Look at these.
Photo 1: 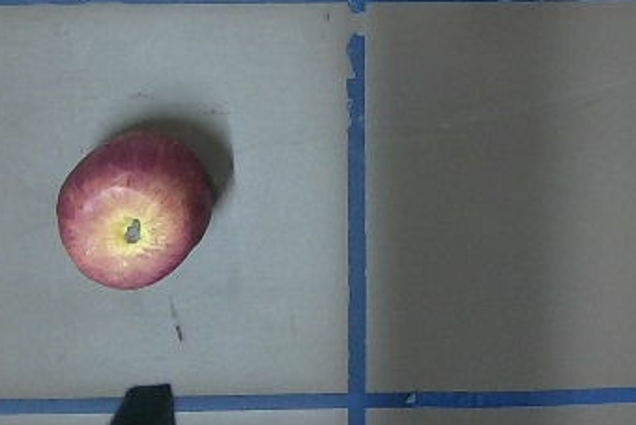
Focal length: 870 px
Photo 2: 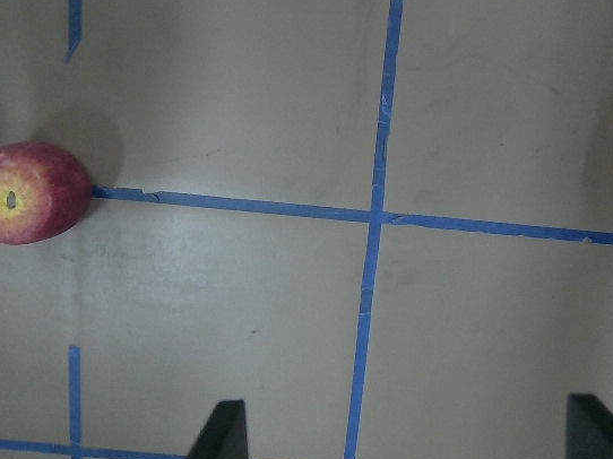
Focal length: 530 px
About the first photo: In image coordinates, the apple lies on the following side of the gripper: left.
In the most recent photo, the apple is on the left.
